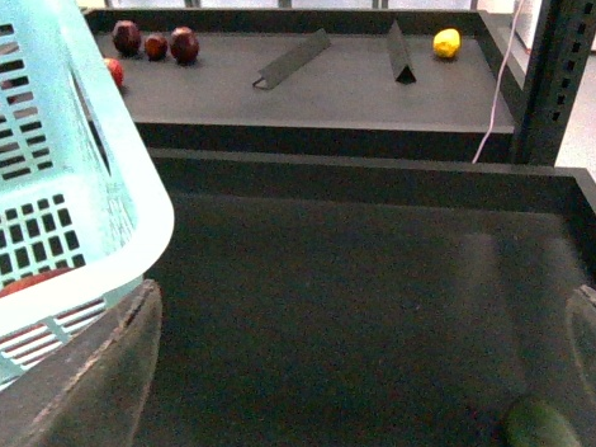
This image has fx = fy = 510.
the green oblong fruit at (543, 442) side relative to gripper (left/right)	right
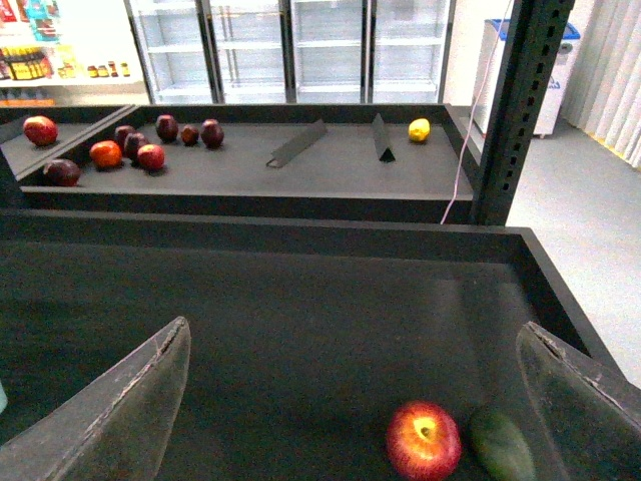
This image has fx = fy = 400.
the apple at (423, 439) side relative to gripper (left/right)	right
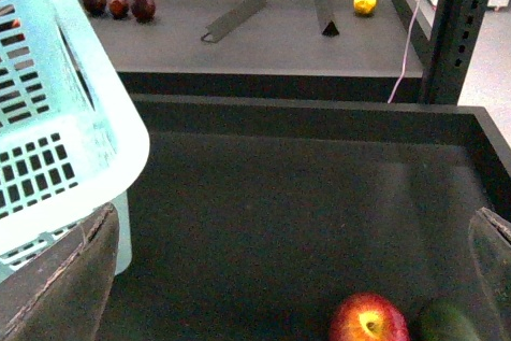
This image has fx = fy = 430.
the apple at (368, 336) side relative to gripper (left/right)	right
